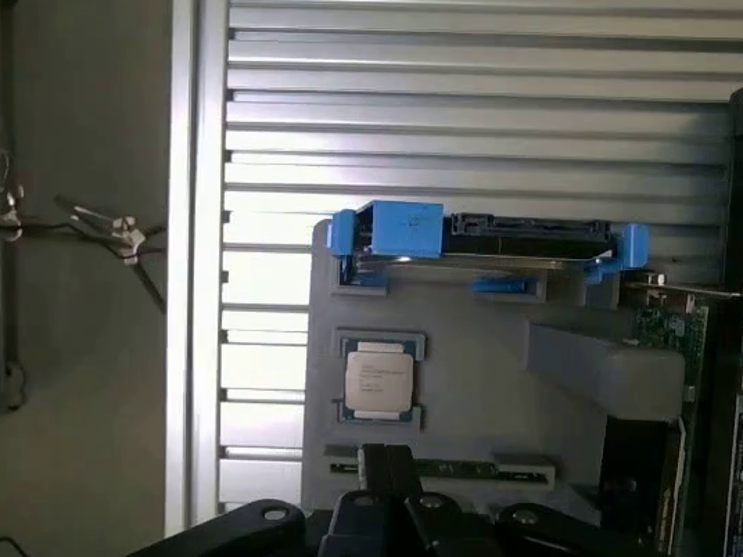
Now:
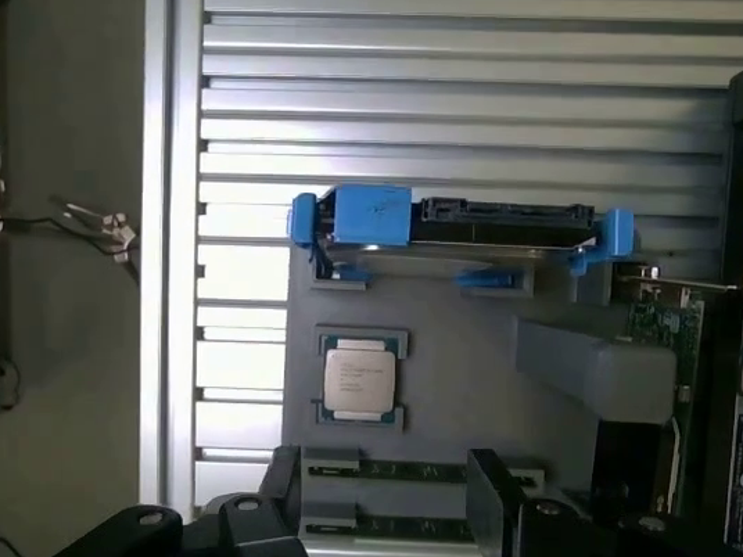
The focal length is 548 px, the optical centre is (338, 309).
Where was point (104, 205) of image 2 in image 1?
[112, 208]
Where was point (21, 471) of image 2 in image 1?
[27, 471]
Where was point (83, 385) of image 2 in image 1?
[89, 386]
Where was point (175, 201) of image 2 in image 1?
[199, 209]
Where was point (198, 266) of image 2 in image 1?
[223, 272]
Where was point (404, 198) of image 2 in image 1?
[436, 214]
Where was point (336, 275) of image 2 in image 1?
[357, 281]
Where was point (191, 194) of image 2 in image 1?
[216, 203]
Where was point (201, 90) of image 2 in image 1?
[226, 103]
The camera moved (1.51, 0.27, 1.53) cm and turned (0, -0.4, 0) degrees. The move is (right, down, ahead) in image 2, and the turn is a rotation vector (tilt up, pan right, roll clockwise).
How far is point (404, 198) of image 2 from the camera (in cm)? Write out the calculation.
In image 1: (436, 214)
Lens distortion: small
Corrected for the turn = (436, 214) rotated by (0, 0.4, 0) degrees = (440, 214)
Shift in x = 440 - 404 = 36 px
Pixels from centre = 440 - 338 = 102 px
Depth = (focal length · move right - pixels from centre · move ahead) / shift = (548 · 1.51 - 102 · 1.53) / 36 = (827.48 - 156.06) / 36 = 671.42 / 36 = 18.7 cm
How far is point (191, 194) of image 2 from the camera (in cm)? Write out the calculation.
In image 1: (216, 203)
Lens distortion: small
Corrected for the turn = (216, 203) rotated by (0, 0.4, 0) degrees = (220, 203)
Shift in x = 220 - 191 = 29 px
Pixels from centre = 220 - 338 = -118 px
Depth = (focal length · move right - pixels from centre · move ahead) / shift = (548 · 1.51 - (-118) · 1.53) / 29 = (827.48 - (-180.54)) / 29 = 1008.02 / 29 = 34.8 cm
